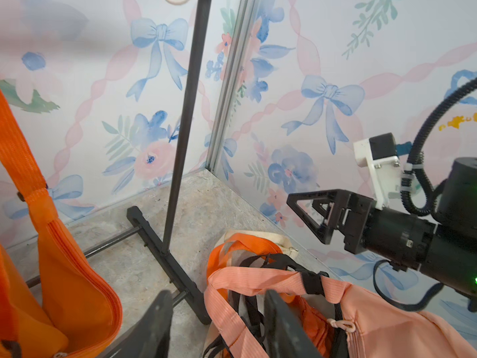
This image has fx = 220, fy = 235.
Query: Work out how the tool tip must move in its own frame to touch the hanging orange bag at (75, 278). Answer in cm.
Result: Left: 19.1 centimeters, down: 16.7 centimeters, forward: 14.4 centimeters
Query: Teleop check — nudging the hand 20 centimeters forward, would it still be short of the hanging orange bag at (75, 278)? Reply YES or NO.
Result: NO
